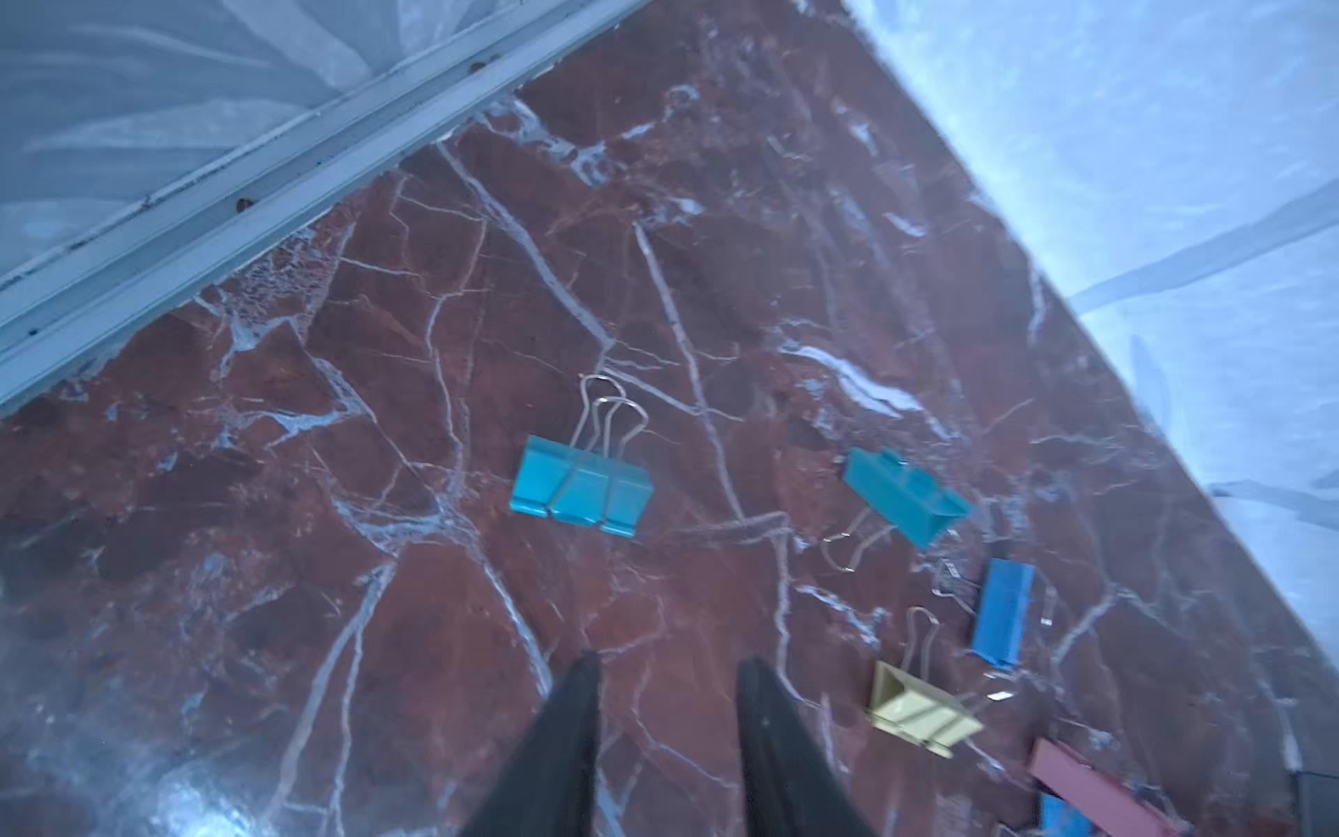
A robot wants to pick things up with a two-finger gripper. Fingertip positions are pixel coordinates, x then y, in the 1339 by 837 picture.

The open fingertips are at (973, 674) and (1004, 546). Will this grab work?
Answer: Yes

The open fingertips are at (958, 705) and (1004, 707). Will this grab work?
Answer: No

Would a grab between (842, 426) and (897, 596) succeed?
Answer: No

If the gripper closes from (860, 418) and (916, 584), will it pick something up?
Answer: Yes

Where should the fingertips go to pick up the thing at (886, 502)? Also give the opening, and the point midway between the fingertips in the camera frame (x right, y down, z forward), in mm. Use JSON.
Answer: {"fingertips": [[858, 430], [925, 553]], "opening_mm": 67, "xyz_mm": [111, 35, 231]}

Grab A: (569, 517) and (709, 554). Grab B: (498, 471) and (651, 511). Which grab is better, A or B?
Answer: B

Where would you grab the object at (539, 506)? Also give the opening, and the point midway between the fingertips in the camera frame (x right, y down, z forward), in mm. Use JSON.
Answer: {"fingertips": [[481, 451], [667, 520]], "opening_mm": 81, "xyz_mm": [-35, 27, 191]}

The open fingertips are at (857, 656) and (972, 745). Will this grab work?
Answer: Yes

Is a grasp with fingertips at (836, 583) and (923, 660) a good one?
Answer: No

